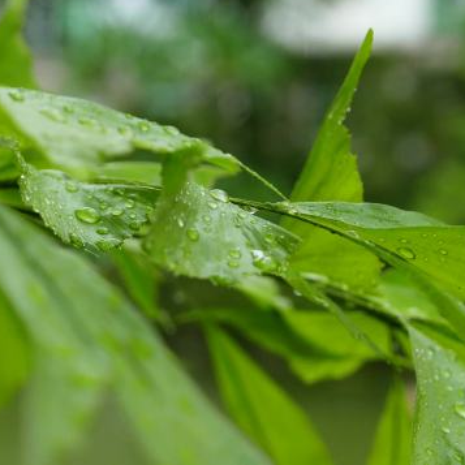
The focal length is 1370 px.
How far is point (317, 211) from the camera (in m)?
0.596
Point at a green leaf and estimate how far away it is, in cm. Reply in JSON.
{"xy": [94, 130], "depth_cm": 50.9}
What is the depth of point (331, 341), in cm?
86.1
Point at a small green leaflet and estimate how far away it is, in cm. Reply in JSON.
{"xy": [334, 186], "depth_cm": 66.2}
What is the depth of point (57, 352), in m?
0.441
